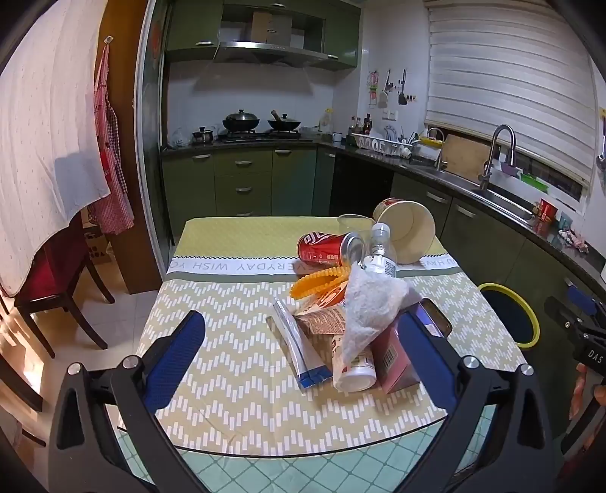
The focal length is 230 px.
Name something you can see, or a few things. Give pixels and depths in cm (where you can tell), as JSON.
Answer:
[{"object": "clear plastic cup", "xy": [352, 224]}, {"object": "patterned tablecloth", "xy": [212, 243], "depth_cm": 46.9}, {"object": "clear plastic bottle", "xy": [381, 248]}, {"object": "red soda can", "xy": [328, 248], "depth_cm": 37.1}, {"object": "crumpled clear plastic bag", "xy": [369, 303]}, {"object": "large paper bowl", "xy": [411, 231], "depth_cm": 43.9}]

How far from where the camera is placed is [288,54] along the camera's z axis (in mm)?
1445

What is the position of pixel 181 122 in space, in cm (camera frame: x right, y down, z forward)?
(-108.0, -113.0, 168.2)

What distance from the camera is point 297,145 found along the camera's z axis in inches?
69.63

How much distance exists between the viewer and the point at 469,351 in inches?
10.21

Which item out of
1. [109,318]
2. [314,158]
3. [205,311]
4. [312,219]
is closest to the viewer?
[205,311]

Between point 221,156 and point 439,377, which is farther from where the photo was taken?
point 221,156

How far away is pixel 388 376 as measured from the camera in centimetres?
21.7

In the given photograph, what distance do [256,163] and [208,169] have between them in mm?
376

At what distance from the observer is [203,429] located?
0.17 metres

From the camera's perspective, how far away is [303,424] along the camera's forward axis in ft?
0.62

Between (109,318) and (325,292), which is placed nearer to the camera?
(325,292)

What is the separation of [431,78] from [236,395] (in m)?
2.15

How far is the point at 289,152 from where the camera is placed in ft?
5.81

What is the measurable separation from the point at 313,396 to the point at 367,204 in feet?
4.57

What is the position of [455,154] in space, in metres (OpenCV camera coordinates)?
(1.056, -0.642, 1.246)

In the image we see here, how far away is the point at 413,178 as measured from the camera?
3.537 ft

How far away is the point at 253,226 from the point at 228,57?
6.283ft
